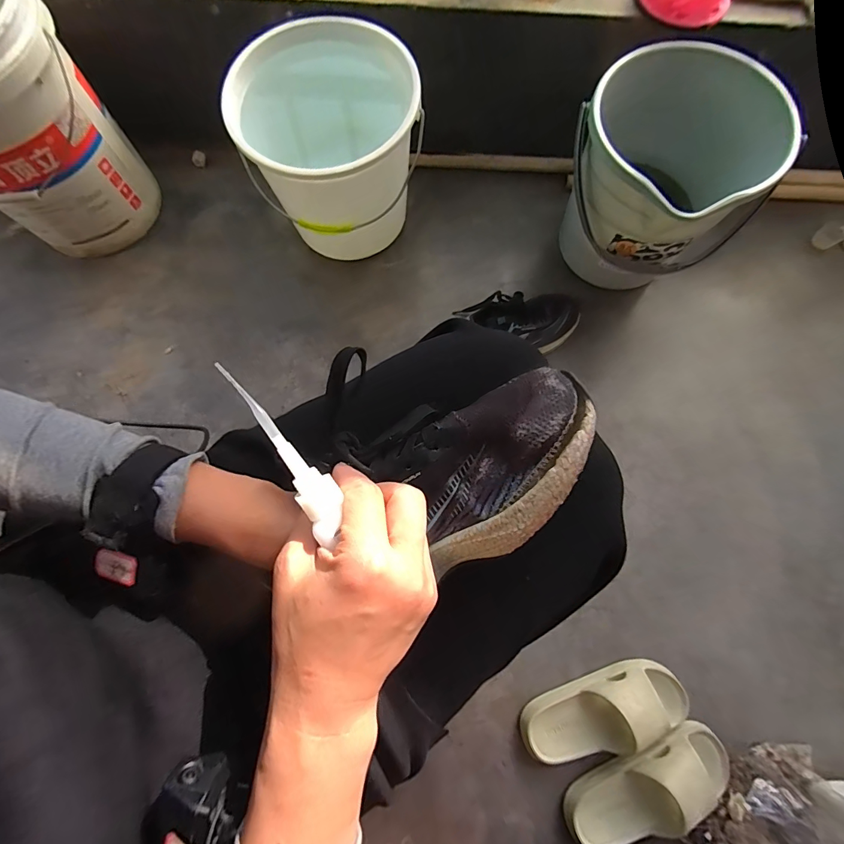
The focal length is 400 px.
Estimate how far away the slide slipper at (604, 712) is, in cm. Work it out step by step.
Opposite edges: (526, 748), (681, 683)
Real span across the line of sight ≈ 26.5 cm
Span in pixels = sqrt((681 - 526)^2 + (748 - 683)^2) = 168 px
Depth = focal length * real span / span in pixels = 400 * 26.5 / 168 = 63.1 cm
